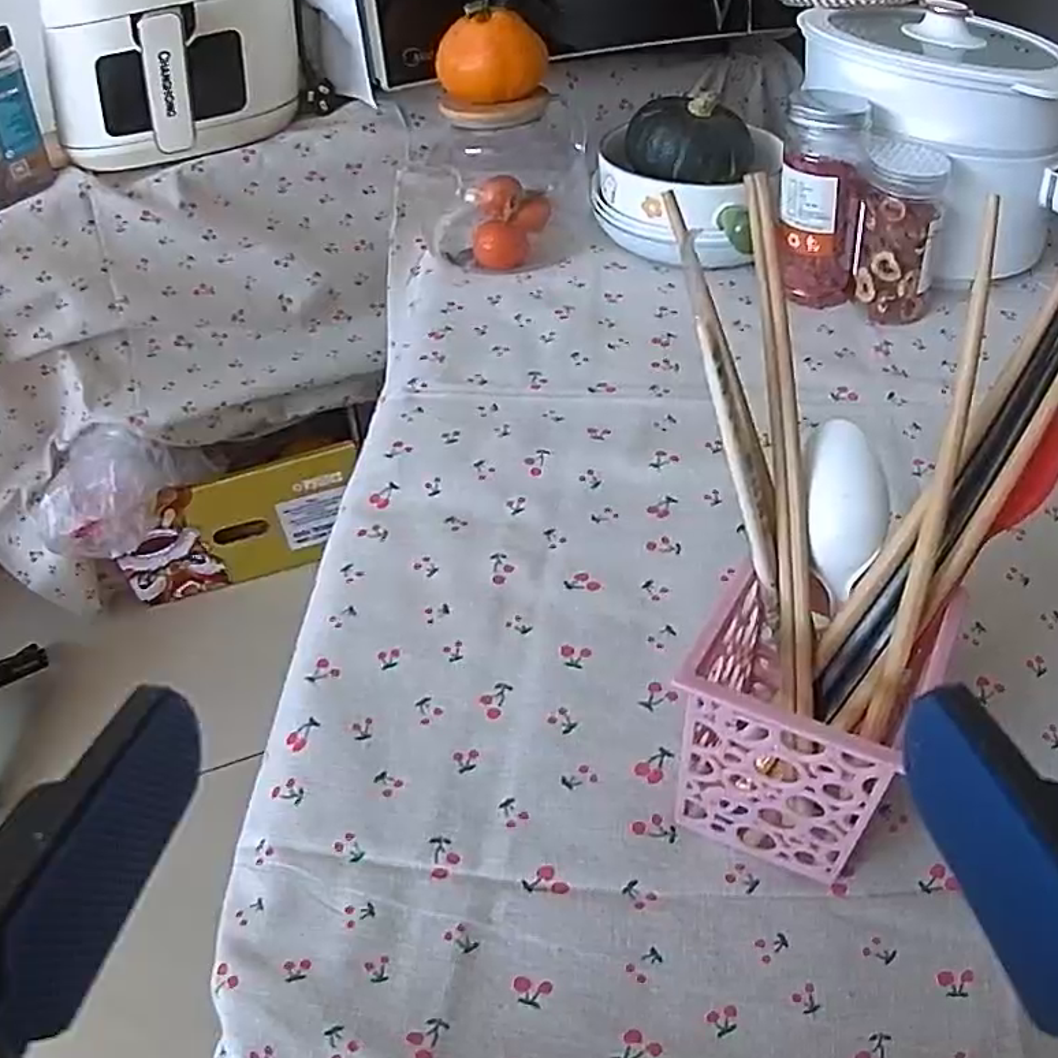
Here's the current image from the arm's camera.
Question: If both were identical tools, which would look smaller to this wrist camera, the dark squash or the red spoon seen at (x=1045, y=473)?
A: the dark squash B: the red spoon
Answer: A

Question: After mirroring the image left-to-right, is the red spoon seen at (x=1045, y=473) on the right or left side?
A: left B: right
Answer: A

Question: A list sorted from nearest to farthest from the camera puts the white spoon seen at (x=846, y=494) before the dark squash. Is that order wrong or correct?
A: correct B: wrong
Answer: A

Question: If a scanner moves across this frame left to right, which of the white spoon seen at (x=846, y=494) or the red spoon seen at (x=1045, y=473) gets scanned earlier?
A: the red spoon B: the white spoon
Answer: B

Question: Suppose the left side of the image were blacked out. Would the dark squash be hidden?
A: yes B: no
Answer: B

